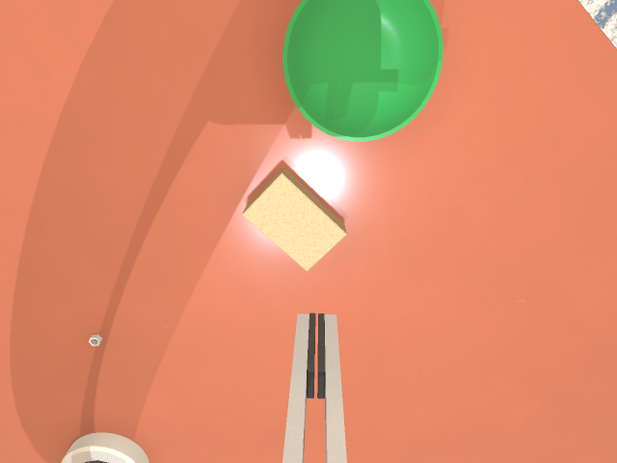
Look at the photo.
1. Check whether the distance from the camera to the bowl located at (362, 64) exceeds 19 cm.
Yes.
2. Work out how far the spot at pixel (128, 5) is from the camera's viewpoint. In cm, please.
The spot at pixel (128, 5) sits about 27.1 cm away.
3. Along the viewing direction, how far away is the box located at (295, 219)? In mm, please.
The camera is 303 mm from the box located at (295, 219).
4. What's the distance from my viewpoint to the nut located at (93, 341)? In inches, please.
About 14.7 in from the camera.
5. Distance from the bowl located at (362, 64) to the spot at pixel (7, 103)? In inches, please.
About 10.8 in apart.
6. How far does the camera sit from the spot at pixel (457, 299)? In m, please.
0.360 m.
